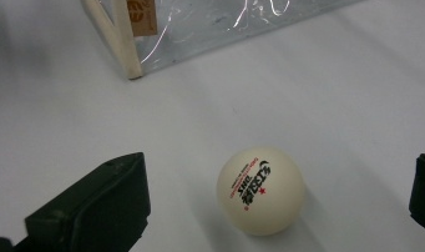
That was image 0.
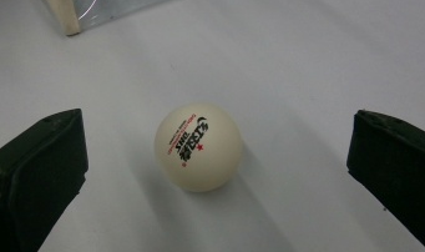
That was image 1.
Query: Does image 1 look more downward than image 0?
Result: yes
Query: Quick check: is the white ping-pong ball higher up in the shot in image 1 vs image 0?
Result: yes
